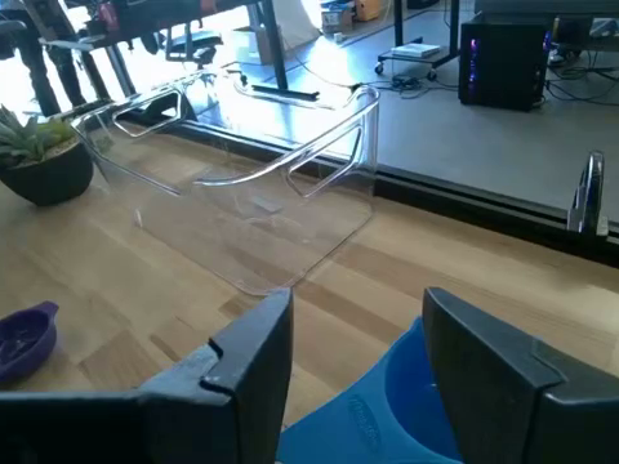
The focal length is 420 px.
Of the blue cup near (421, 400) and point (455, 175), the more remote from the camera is point (455, 175).
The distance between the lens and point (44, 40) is 2.21 metres.
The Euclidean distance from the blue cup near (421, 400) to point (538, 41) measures 2.77 metres.
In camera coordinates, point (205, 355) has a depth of 0.07 metres.
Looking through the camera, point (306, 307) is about 0.30 metres away.
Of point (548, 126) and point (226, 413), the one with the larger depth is point (548, 126).
